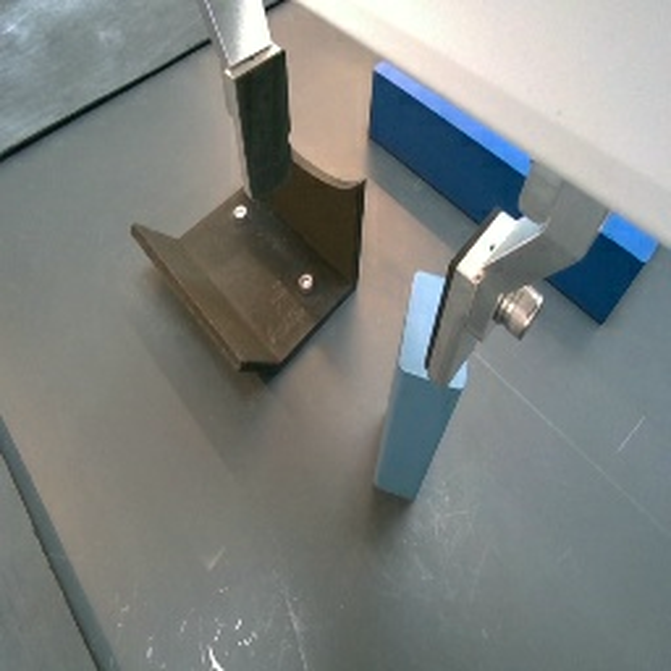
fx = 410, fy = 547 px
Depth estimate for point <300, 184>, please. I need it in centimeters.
28 centimeters
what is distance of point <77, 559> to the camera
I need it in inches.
9 inches
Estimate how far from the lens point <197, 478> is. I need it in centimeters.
24 centimeters
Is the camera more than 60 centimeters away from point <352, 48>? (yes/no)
no
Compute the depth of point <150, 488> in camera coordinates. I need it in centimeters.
24 centimeters
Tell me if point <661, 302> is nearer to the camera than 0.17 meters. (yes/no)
no
